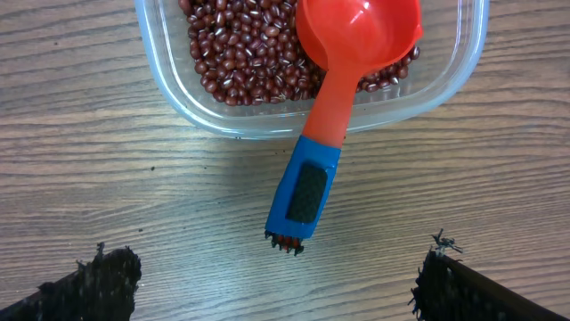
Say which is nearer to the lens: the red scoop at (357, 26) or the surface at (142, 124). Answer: the red scoop at (357, 26)
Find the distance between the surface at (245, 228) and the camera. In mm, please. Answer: 230 millimetres
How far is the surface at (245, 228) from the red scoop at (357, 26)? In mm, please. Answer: 164 millimetres
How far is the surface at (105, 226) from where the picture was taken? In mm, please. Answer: 220 millimetres
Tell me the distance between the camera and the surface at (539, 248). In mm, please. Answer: 258 millimetres
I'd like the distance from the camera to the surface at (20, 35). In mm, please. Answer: 186 millimetres
